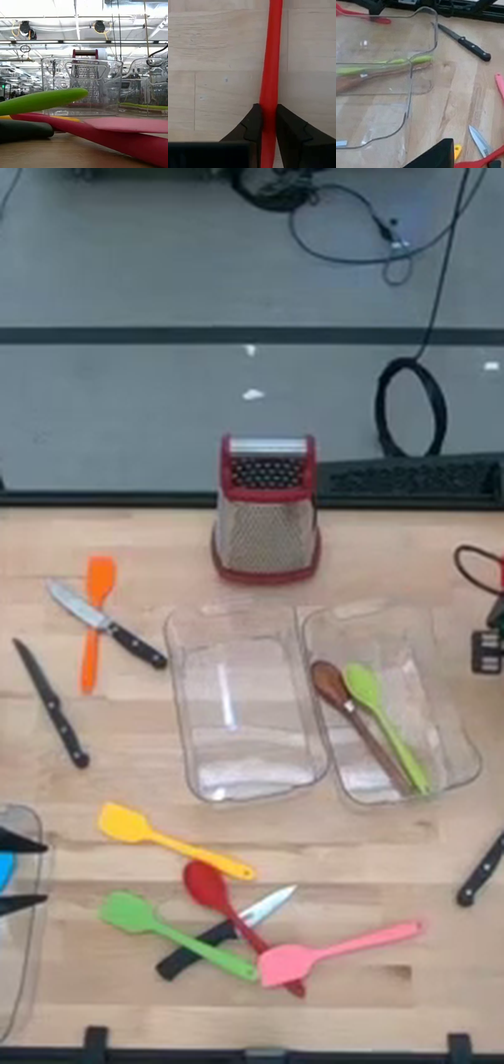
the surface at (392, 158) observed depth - 42.2 centimeters
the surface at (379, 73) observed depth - 55.8 centimeters
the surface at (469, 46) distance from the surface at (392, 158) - 33.2 centimeters
